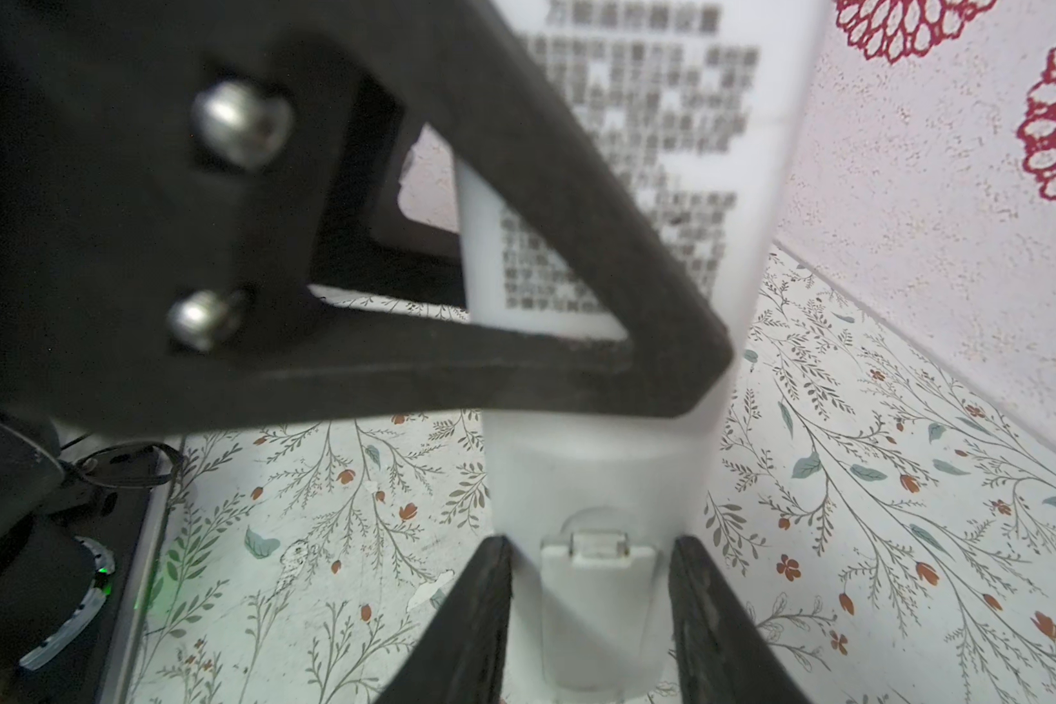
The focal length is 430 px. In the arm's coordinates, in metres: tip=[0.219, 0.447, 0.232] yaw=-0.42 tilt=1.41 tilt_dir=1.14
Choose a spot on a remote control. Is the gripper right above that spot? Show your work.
Remote control: pixel (647, 138)
Going straight down, the gripper lands at: (587, 560)
Error right in the picture ≈ 0.002 m
Error up in the picture ≈ 0.011 m
Picture right, in the arm's axes = (cos(yaw), sin(yaw)) = (cos(-0.42), sin(-0.42)) = (0.913, -0.408)
Picture up, in the arm's axes = (-sin(yaw), cos(yaw)) = (0.408, 0.913)
Move = error right · picture right + error up · picture up = 0.002 · (0.913, -0.408) + 0.011 · (0.408, 0.913) = (0.006, 0.009) m
Goal = tip + move = (0.219, 0.447) + (0.006, 0.009) = (0.225, 0.456) m
Length of the move = √(0.006² + 0.009²) = 0.011 m
Lined up (within 0.02 m)? 0.011 < 0.02, so yes
